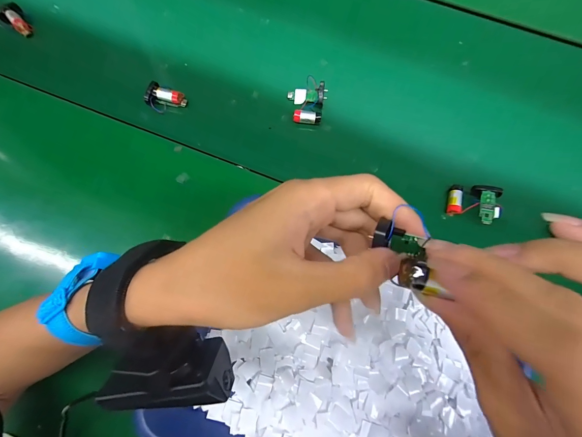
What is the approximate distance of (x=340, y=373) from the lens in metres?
0.277

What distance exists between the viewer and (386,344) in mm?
284

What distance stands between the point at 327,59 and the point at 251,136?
172 millimetres

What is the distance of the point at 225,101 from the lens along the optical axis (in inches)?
16.23

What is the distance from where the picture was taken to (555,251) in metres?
0.112

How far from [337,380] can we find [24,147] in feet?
2.069

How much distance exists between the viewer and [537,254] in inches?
4.55

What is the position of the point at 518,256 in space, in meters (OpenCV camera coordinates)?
(0.094, 0.015, 0.120)

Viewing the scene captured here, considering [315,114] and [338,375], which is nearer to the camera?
[338,375]

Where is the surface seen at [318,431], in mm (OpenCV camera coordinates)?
(25, 193, 267)

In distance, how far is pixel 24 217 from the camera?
0.353 m

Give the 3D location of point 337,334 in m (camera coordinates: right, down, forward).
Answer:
(0.046, 0.116, 0.292)

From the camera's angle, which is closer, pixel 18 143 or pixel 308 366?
pixel 308 366

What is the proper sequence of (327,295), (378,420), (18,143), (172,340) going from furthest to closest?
(18,143), (378,420), (172,340), (327,295)

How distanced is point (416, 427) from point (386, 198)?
9.65 inches

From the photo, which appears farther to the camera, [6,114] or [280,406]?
[6,114]

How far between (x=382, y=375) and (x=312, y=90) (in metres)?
0.358

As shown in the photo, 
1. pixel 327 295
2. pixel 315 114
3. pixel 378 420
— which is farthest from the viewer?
pixel 315 114

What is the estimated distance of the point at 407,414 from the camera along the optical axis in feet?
0.888

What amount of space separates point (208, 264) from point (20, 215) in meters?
0.365

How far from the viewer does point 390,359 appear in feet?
0.915

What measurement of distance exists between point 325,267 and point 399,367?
0.202 m

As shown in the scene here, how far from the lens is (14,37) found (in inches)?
16.91
